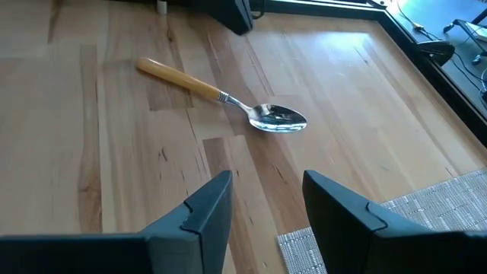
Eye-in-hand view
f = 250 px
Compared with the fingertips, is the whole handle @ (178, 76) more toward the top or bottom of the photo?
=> top
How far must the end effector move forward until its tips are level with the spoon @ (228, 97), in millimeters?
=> approx. 168 mm
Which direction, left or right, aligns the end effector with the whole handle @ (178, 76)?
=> left
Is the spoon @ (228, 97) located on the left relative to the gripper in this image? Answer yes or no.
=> yes
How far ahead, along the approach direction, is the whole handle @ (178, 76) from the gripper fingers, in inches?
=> approx. 6.7 in
